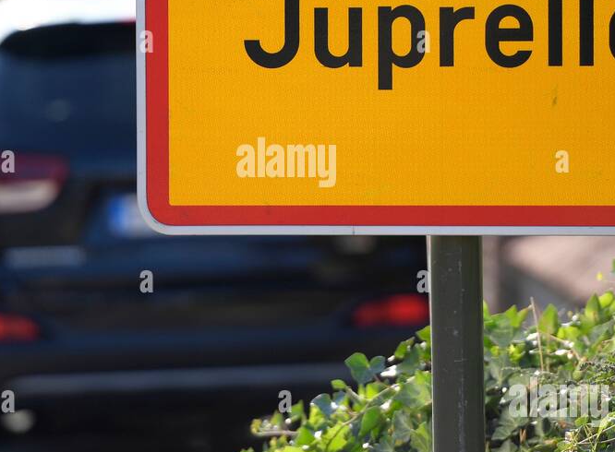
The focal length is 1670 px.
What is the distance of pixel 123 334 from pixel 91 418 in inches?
13.8

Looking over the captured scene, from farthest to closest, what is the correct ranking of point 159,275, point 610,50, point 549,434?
point 159,275, point 549,434, point 610,50

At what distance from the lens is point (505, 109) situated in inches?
108

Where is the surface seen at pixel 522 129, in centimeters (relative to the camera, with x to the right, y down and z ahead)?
(35, -16, 277)

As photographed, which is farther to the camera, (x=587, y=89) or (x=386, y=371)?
(x=386, y=371)

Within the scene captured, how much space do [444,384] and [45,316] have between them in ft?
10.4

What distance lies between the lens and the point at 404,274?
582cm

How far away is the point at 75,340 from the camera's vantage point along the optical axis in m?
5.74

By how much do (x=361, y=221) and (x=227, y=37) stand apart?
14.9 inches

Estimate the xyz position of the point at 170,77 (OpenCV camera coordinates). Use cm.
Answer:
(-23, -25, 278)

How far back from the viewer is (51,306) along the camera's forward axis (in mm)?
5763

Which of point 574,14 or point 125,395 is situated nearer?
point 574,14

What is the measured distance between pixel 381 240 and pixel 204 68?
3.14 metres

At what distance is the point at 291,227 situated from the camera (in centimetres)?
277

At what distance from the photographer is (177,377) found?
576 centimetres

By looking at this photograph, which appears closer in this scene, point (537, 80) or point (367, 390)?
point (537, 80)

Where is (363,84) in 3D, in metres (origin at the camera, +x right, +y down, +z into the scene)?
(0.09, -0.23, 2.75)

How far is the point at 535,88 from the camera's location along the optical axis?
2.75 meters

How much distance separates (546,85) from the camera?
108 inches

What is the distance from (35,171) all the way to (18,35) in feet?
2.07

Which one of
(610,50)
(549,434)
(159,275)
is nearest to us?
(610,50)

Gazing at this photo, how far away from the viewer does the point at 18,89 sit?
5962mm

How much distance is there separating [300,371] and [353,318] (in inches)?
10.2
